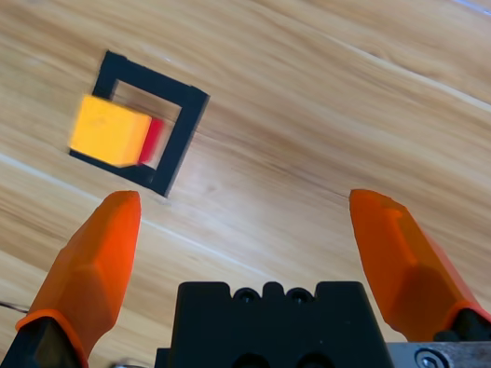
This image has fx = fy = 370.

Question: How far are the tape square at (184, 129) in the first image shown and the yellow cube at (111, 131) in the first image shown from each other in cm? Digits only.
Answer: 8.9

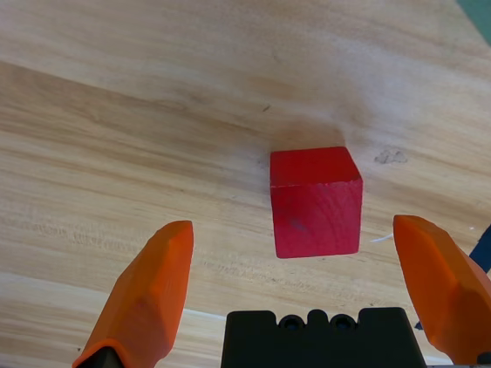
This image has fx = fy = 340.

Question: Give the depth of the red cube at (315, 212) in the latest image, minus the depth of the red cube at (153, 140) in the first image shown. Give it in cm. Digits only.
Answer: -16.5

